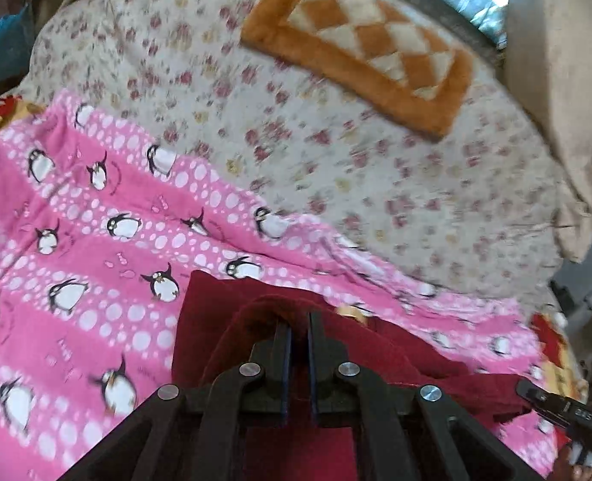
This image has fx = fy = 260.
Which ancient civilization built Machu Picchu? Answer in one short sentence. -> Machu Picchu was built by the Inca.
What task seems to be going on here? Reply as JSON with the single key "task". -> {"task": "handling or folding a dark red cloth item"}
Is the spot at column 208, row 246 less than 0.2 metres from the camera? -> No.
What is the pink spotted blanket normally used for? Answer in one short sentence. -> It is normally used to keep someone warm in bed.
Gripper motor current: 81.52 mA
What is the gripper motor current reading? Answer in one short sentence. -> The gripper motor current is 81.52 mA.
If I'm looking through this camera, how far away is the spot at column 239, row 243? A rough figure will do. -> It's about 0.38 metres away.
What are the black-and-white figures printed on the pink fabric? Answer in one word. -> Penguins
